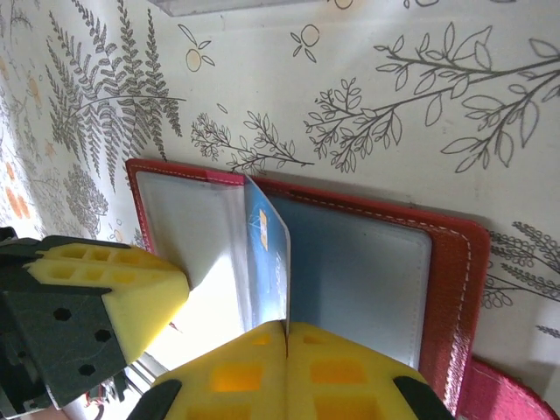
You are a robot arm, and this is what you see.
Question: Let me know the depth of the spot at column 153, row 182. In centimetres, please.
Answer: About 15.9 cm from the camera.

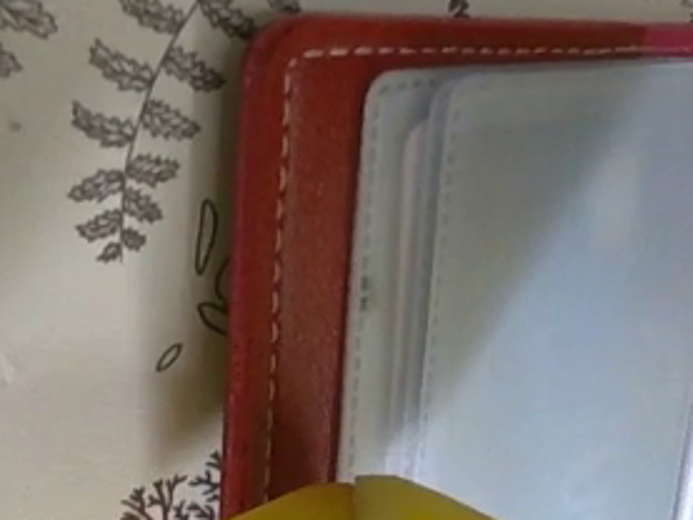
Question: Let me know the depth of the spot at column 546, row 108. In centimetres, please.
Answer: About 10.5 cm from the camera.

